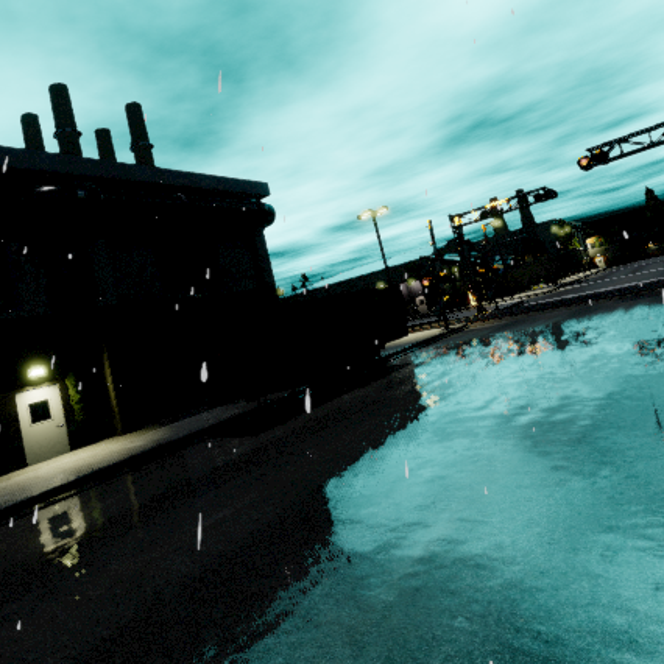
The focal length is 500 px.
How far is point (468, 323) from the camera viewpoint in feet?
123

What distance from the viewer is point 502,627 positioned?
4.51m

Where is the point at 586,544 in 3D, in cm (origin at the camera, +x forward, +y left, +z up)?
(556, -247, -208)

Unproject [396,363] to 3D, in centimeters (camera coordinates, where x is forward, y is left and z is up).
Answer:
(2432, -286, -140)

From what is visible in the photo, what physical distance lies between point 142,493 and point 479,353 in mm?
15269

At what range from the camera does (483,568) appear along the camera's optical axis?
214 inches

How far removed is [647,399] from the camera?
10190mm

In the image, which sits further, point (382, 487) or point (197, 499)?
point (197, 499)

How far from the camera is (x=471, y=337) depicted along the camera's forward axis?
2917cm

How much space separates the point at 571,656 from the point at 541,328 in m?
23.8

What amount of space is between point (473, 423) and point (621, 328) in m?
12.3

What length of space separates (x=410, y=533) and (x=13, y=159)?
55.4ft

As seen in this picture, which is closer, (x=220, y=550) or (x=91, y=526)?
(x=220, y=550)

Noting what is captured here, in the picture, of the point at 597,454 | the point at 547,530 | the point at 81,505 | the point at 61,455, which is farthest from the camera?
the point at 61,455

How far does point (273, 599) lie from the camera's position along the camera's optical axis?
5.53 m

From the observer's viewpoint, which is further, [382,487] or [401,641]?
[382,487]

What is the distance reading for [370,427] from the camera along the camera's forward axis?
40.9ft

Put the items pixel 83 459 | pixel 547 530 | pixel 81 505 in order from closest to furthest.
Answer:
1. pixel 547 530
2. pixel 81 505
3. pixel 83 459

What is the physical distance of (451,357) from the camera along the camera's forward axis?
22.3 m

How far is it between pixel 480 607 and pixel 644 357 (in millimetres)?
11443

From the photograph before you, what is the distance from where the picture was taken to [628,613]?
4448mm

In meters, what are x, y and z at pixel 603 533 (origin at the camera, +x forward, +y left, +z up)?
(5.70, -2.71, -2.02)

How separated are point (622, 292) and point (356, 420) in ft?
90.2
